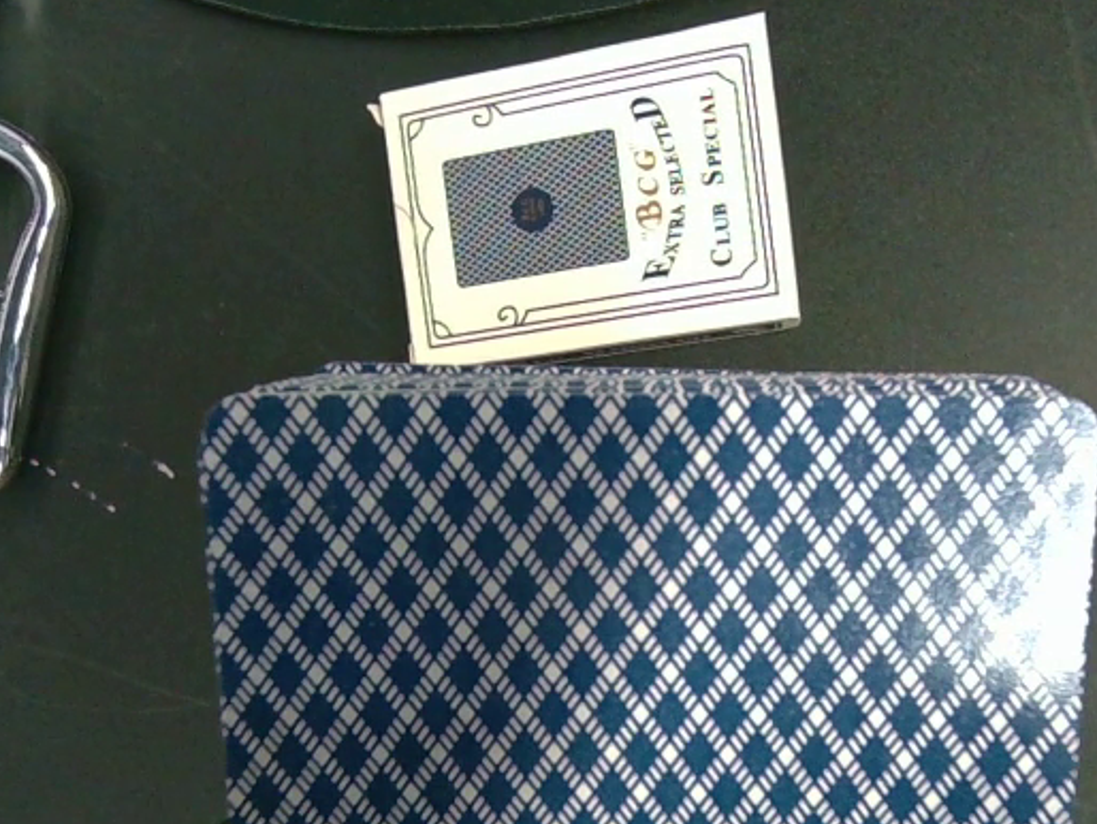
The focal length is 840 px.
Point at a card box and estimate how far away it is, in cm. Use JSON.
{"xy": [590, 184], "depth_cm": 18.4}
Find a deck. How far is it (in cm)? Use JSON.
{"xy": [637, 699], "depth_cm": 6.4}
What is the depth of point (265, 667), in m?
0.065
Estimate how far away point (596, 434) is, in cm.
6.1
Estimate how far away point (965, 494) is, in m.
0.062
